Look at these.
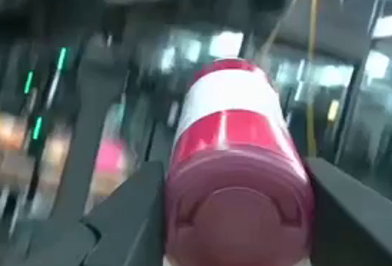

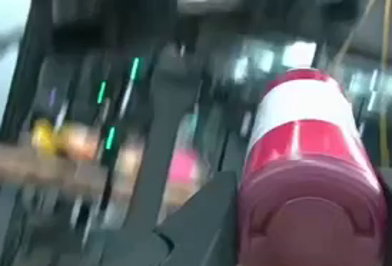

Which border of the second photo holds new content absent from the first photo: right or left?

Left

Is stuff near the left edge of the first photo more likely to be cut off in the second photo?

No

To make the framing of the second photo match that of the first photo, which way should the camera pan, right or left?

Right

